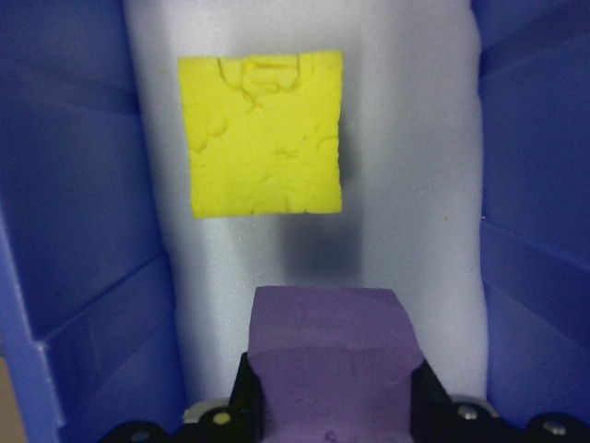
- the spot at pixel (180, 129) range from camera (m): 0.214
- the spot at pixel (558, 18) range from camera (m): 0.145
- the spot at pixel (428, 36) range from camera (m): 0.204
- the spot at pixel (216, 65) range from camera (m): 0.154
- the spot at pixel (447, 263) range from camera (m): 0.226
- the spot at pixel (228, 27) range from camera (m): 0.205
